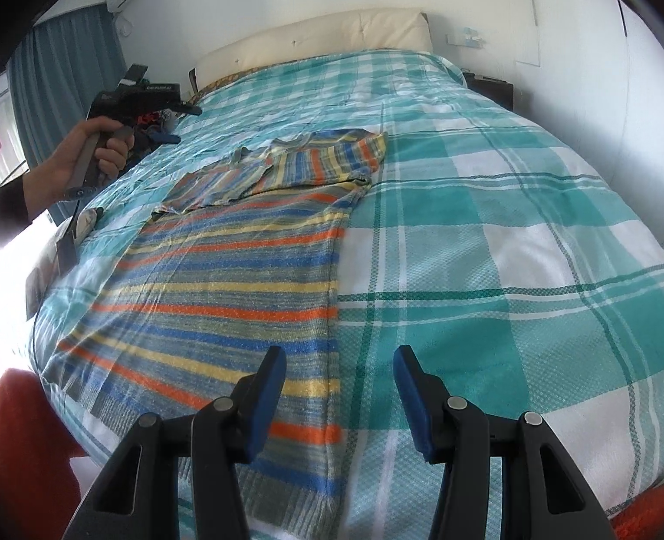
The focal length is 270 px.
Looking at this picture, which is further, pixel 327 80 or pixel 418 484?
pixel 327 80

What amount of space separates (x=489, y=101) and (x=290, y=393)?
820 millimetres

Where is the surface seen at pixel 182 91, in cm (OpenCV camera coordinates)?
(-126.2, -151.3, 159.7)

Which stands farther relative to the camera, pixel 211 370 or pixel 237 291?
pixel 237 291

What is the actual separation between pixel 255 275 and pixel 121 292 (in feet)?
0.668

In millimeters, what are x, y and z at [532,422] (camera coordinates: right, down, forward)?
(61, 46, 54)

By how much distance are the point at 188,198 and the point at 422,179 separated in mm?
367

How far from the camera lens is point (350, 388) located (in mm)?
137

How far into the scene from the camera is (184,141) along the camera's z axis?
42.93 inches

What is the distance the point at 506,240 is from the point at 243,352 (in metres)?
0.223

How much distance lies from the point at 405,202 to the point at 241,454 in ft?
0.821

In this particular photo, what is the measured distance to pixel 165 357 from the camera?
171 mm

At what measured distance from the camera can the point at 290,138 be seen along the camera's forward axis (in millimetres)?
484

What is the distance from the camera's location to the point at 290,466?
4.31 inches

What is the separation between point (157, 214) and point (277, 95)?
1.108m

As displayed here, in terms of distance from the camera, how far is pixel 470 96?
0.572 metres

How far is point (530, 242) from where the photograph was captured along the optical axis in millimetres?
181

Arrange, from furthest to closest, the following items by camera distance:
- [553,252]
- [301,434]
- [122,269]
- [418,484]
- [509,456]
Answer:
[122,269]
[553,252]
[301,434]
[418,484]
[509,456]

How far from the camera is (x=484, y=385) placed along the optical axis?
11.6 cm

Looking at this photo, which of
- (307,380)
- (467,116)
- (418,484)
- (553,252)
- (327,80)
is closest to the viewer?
(418,484)

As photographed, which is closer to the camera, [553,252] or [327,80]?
[553,252]

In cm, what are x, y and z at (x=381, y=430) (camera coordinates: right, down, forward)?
(2.5, 8.2, 11.6)

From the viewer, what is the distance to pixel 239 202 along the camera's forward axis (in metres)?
0.328
